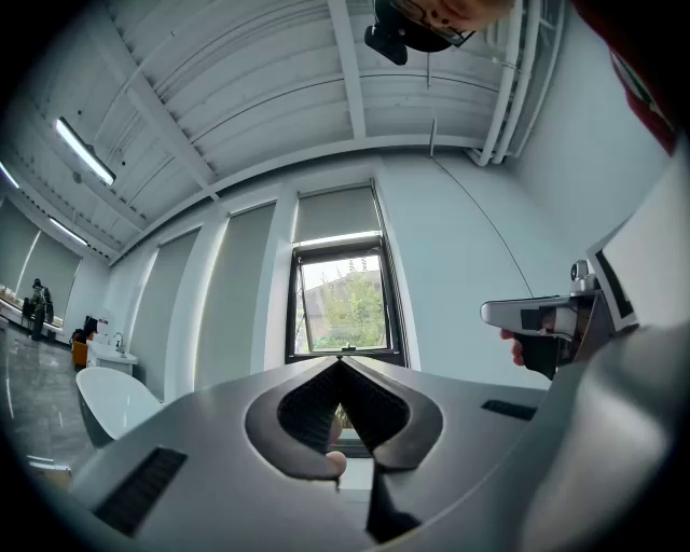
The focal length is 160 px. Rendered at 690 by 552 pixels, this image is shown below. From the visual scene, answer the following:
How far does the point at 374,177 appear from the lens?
1.341 meters

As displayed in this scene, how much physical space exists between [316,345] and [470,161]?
7.662 ft

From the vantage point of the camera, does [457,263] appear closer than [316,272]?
Yes

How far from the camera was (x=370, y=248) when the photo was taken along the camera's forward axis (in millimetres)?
1229

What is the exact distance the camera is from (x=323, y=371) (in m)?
0.087

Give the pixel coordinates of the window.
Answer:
(342, 308)

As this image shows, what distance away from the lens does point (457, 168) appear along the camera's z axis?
116.0cm

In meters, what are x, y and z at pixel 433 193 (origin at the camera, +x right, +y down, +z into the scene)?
(0.685, -0.627, 1.060)

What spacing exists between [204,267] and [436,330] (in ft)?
6.234

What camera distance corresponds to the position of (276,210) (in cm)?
120.4

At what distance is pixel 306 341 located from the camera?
1.339m

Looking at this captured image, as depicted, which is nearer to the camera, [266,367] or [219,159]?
[266,367]

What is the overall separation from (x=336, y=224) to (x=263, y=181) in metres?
0.983

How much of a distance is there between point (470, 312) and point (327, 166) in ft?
5.278

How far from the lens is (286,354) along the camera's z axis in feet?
3.203

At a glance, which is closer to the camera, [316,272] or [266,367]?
[266,367]

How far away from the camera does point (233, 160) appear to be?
1.353 meters

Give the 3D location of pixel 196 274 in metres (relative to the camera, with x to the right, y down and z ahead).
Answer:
(-1.366, -0.020, 1.228)

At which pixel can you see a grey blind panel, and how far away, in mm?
(337, 212), 1369 mm
